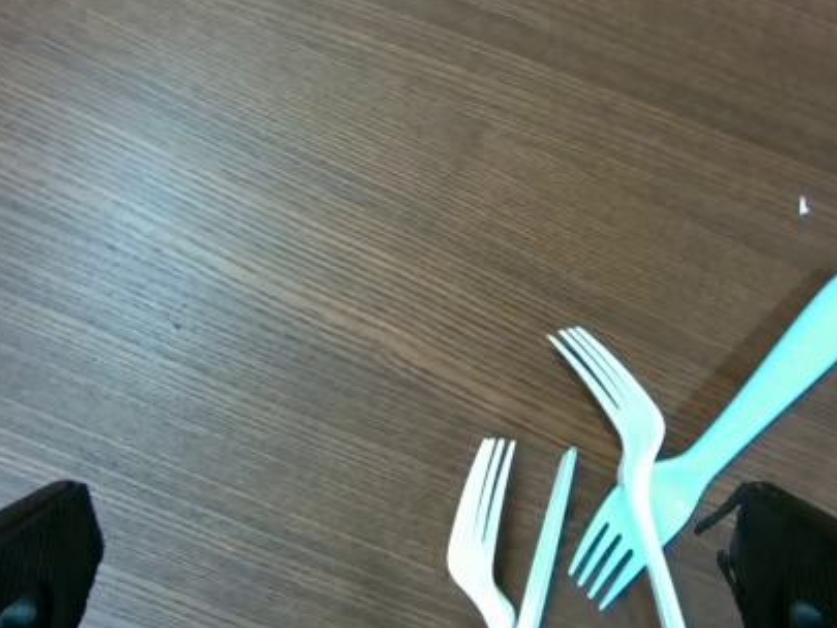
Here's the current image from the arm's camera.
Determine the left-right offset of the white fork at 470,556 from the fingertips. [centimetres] 1.8 centimetres to the right.
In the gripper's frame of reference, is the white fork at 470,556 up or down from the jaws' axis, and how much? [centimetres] 11.1 centimetres down.
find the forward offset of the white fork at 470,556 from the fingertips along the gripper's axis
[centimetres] 9.0 centimetres.
